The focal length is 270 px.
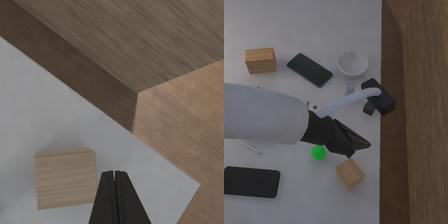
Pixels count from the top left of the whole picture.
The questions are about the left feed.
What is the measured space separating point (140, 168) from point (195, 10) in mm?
317

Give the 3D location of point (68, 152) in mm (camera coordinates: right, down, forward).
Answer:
(-43, 40, 270)

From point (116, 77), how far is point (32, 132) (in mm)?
805

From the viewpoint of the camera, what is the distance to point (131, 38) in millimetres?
724

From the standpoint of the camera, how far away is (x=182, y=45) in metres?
0.610

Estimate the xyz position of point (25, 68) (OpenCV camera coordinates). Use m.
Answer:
(-0.097, -0.048, 0.301)

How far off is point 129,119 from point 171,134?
0.616ft

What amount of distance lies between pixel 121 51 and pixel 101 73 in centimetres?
26.5

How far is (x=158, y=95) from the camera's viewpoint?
113.8 cm

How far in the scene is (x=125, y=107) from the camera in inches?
43.45

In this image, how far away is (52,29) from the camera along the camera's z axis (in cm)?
104.4

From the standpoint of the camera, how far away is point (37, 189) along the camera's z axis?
0.248m

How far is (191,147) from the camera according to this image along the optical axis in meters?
1.157

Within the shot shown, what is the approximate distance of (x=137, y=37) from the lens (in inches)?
27.53

